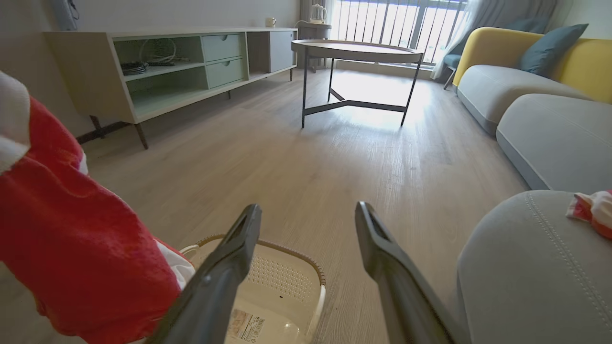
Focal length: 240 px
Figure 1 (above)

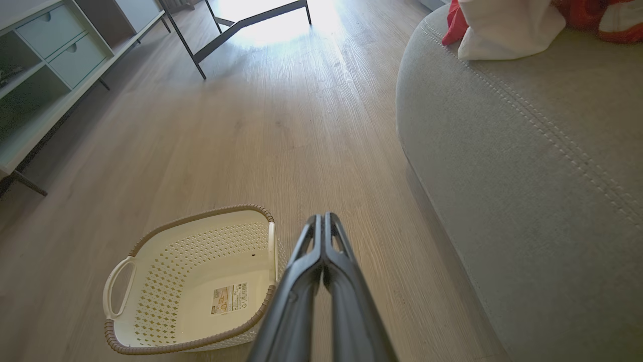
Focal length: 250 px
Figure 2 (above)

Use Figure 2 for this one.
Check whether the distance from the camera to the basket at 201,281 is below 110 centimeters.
Yes.
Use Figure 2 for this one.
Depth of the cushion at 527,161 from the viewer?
It's roughly 20.4 centimeters from the lens.
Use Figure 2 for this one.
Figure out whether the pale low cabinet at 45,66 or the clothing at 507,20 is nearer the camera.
Going with the clothing.
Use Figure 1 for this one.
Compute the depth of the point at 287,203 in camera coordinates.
That's 89.1 centimeters.
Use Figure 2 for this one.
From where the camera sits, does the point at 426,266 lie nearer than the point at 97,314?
Yes.
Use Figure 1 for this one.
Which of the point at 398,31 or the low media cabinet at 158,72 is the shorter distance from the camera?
That would be the low media cabinet at 158,72.
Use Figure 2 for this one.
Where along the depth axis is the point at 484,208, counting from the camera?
Its depth is about 26.7 centimeters.
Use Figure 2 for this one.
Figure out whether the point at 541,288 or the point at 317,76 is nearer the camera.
The point at 541,288.
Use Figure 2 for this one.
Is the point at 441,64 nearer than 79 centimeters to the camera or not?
Yes.
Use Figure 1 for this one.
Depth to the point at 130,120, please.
106.6 centimeters.
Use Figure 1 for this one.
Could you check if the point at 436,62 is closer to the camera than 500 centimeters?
Yes.
